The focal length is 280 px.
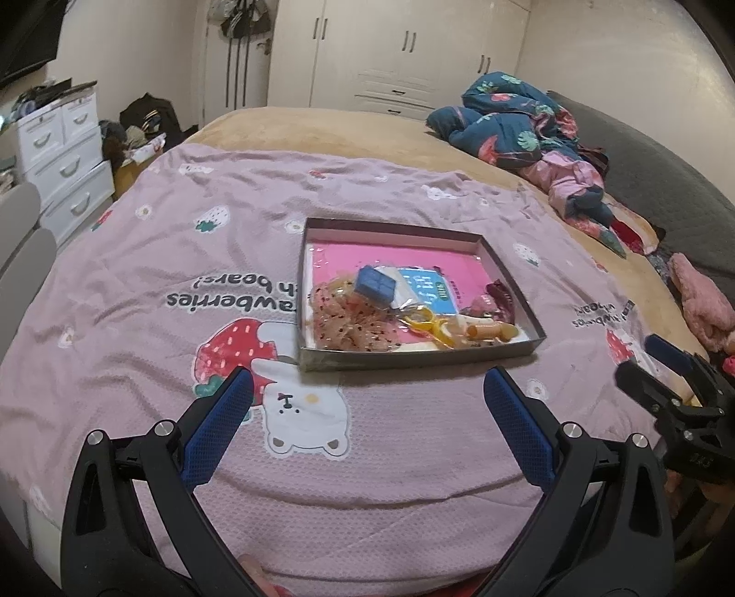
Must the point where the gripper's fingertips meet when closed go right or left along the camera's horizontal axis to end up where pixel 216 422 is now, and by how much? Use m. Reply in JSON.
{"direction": "left", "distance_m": 0.049}

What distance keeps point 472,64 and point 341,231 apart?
2.836 metres

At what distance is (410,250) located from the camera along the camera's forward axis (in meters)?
0.446

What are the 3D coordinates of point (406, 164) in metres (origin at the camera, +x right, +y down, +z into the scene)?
(0.120, -0.393, 0.796)

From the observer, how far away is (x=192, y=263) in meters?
0.327

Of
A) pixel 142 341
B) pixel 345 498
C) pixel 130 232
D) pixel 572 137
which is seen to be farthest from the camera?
pixel 572 137

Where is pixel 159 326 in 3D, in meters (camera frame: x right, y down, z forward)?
(-0.235, 0.038, 0.256)

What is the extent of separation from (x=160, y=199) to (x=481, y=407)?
0.613 metres

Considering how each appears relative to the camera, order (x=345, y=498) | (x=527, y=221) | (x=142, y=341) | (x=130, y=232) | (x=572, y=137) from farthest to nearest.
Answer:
1. (x=572, y=137)
2. (x=527, y=221)
3. (x=130, y=232)
4. (x=142, y=341)
5. (x=345, y=498)

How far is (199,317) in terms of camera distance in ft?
0.919

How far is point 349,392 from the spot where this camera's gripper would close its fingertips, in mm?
141

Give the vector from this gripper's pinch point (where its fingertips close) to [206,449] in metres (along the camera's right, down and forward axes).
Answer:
(-0.049, 0.013, -0.064)

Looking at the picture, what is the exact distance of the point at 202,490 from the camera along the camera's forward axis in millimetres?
157

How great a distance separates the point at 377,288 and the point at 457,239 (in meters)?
0.233

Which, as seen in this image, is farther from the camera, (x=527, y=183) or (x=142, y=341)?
(x=527, y=183)

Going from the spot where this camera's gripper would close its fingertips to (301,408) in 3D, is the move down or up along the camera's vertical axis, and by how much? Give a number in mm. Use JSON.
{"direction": "down", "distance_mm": 69}

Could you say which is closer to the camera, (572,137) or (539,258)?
(539,258)

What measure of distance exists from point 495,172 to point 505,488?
111.8 centimetres

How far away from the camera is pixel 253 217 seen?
41.2cm

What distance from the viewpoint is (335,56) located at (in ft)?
5.985

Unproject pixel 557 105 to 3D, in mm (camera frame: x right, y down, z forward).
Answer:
(989, -972, 972)

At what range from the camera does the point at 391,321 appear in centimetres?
33.4

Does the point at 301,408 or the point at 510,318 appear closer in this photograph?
the point at 301,408

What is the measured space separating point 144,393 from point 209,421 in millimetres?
212

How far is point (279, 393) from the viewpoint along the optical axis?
0.240 m

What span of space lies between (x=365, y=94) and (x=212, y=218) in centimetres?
243.8

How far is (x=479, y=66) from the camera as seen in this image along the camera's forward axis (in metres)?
1.959
